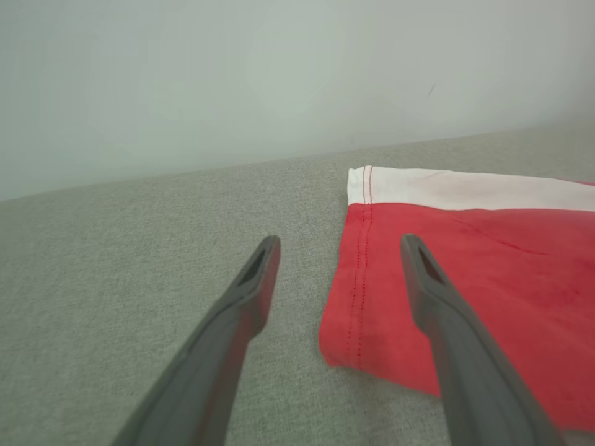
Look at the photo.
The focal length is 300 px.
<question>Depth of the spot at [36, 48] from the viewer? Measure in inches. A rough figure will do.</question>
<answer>14 in</answer>
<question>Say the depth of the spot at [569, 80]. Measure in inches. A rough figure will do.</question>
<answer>17 in</answer>
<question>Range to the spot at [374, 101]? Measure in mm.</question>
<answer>427 mm</answer>
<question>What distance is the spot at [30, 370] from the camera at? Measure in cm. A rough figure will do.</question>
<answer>16 cm</answer>
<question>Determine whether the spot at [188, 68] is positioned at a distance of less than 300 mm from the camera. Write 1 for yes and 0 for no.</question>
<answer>0</answer>
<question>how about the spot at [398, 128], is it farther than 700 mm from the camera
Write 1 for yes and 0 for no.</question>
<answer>0</answer>
